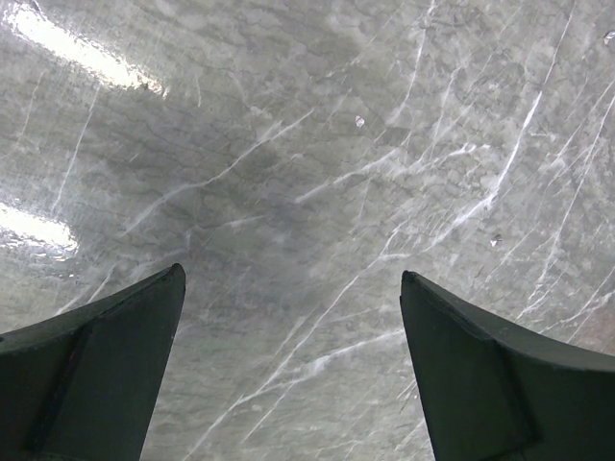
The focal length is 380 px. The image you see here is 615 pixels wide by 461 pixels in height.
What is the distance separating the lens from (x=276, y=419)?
0.29m

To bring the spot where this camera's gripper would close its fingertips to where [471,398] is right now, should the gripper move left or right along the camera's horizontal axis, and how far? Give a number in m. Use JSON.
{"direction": "right", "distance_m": 0.044}

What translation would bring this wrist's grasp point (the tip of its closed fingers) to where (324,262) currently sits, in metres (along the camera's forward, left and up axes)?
(0.114, -0.019, -0.003)

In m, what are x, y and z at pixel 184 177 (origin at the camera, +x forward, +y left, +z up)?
(0.209, 0.068, 0.031)

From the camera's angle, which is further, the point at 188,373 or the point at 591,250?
the point at 591,250

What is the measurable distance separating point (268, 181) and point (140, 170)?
7.2 centimetres

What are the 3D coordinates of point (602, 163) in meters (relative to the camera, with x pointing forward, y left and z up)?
(0.365, -0.291, 0.068)

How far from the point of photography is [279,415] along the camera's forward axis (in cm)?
28.6

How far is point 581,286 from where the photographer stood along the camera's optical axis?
41.4cm

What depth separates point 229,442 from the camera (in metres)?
0.27

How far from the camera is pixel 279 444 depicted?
29.5 cm

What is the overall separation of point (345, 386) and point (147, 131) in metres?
0.24

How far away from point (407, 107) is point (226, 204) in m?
0.14

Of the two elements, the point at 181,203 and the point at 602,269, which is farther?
the point at 602,269

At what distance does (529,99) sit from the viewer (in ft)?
0.99

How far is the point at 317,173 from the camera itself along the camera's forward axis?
24.2 centimetres

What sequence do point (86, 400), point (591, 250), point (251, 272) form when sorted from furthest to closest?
point (591, 250) > point (251, 272) > point (86, 400)

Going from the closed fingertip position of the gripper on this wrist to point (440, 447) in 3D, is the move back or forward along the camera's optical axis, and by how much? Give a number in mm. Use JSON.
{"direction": "back", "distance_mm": 44}

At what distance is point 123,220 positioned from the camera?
20.2cm

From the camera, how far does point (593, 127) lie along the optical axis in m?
0.34

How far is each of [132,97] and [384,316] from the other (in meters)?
0.23

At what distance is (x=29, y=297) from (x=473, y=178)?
0.31 m

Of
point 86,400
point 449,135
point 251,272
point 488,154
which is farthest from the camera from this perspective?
point 488,154

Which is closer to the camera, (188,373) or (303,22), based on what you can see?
(303,22)

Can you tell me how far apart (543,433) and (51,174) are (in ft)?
0.70

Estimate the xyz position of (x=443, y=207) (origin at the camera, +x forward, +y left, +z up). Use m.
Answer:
(0.295, -0.108, 0.020)

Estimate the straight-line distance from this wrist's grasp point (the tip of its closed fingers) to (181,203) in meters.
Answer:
0.10
